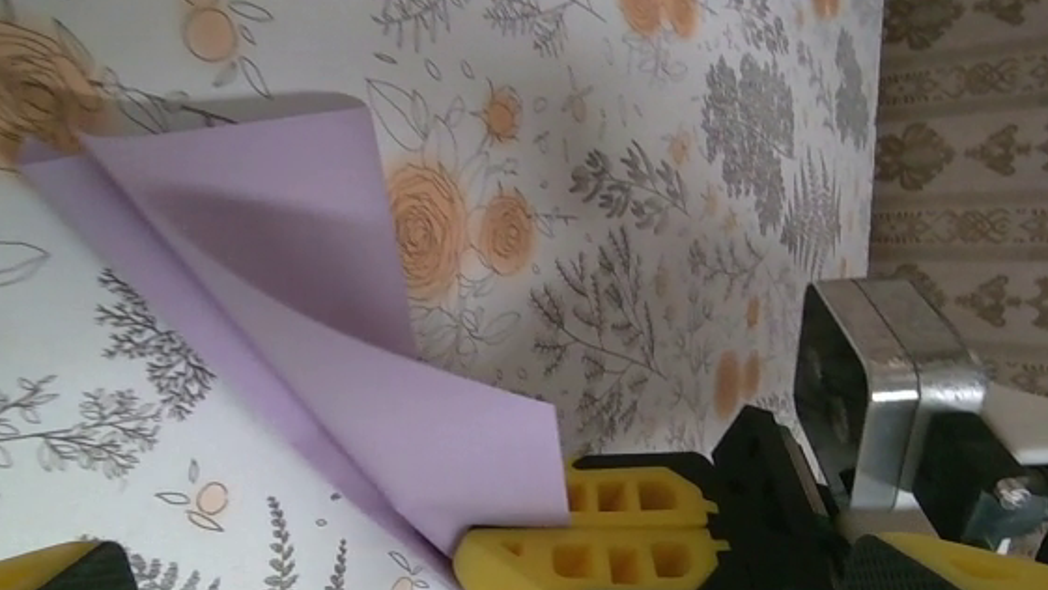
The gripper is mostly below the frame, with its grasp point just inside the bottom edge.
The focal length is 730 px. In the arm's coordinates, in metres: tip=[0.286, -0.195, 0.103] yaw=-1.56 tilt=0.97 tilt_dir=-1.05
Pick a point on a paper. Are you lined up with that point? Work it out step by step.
Paper: at (299, 322)
Where the gripper would land if lowered vertically: (142, 466)
Gap right in the picture: about 0.028 m
Gap up in the picture: about 0.029 m
Picture right, in the arm's axes = (cos(yaw), sin(yaw)) = (cos(-1.56), sin(-1.56)) = (0.011, -1.000)
Picture up, in the arm's axes = (-sin(yaw), cos(yaw)) = (1.000, 0.011)
Move = gap right * picture right + gap up * picture up = 0.028 * (0.011, -1.000) + 0.029 * (1.000, 0.011) = (0.029, -0.028) m
Target = tip + move = (0.286, -0.195) + (0.029, -0.028) = (0.315, -0.223) m
Distance to move = sqrt(0.029^2 + (-0.028)^2) = 0.040 m
Lined up (within 0.02 m)? 0.040 >= 0.02, so no
